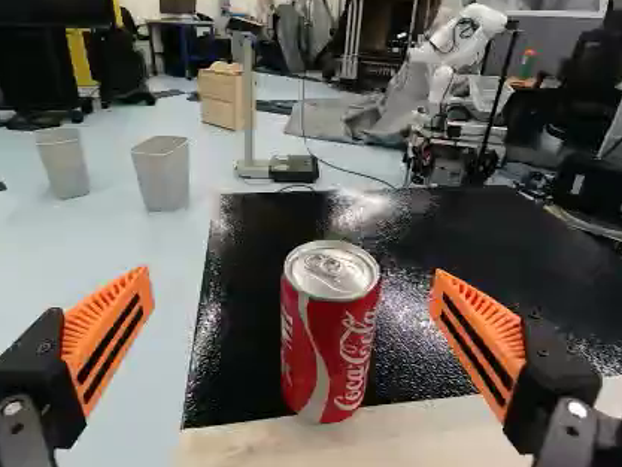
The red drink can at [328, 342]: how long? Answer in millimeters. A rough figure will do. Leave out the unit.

120

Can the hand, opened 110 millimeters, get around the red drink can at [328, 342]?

Yes.

